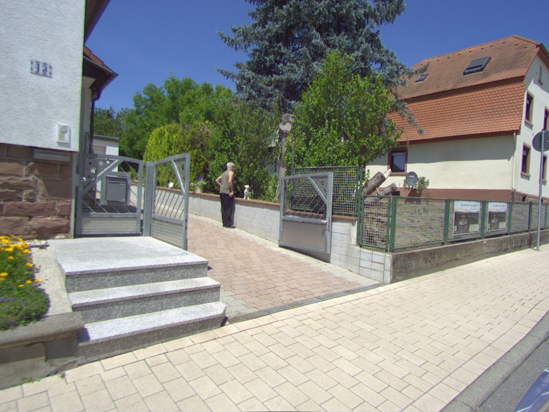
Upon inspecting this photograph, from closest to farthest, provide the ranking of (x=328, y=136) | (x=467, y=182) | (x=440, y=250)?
(x=440, y=250) → (x=328, y=136) → (x=467, y=182)

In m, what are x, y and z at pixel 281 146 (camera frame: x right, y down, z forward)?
(0.16, -1.40, 8.28)

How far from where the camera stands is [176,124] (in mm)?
11907

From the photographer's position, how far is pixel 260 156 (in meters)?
9.94

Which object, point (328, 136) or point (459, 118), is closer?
point (328, 136)

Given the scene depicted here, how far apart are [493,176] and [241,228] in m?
15.7

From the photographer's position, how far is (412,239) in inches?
253

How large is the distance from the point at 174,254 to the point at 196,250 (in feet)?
1.78

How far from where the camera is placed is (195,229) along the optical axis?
25.8 feet

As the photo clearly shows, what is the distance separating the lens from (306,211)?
22.6 feet

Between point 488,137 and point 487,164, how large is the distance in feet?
4.66

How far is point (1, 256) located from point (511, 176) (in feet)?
67.1

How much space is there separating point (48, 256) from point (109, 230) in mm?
1556

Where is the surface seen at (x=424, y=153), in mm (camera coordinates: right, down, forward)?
(9637, -3213, 21655)

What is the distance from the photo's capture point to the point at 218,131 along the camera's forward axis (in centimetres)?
1022

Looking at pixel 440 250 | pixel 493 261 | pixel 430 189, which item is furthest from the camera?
pixel 430 189

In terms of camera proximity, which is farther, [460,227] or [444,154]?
[444,154]

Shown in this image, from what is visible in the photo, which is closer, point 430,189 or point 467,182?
point 467,182

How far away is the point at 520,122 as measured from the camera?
1673cm

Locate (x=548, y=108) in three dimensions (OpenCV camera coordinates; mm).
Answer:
(17192, -5880, 20981)

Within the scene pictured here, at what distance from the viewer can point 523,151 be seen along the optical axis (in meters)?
18.0

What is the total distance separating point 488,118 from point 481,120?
11.3 inches

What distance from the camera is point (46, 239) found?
180 inches
